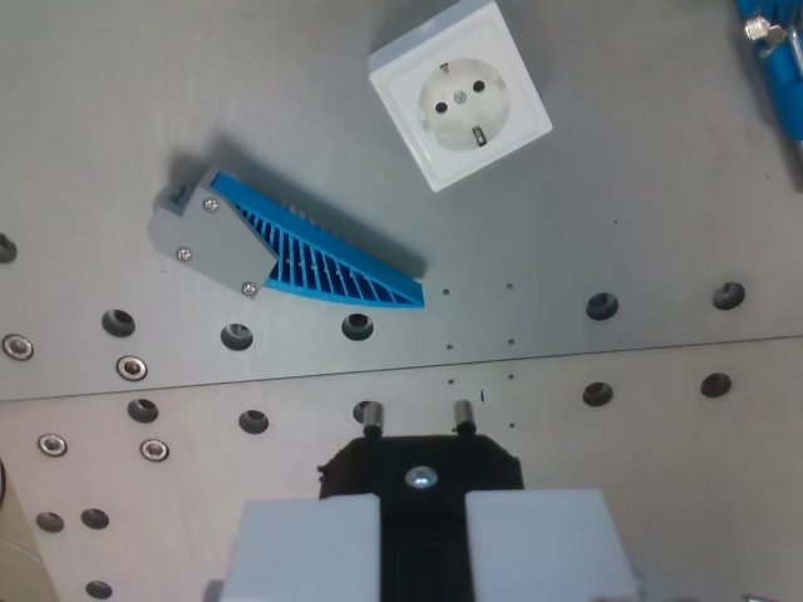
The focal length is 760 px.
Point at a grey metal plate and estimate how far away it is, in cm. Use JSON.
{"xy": [656, 197], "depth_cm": 40.6}
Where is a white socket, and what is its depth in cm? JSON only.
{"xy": [453, 84], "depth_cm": 34.1}
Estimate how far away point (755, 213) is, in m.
0.41
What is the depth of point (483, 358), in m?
0.45
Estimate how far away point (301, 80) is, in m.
0.37
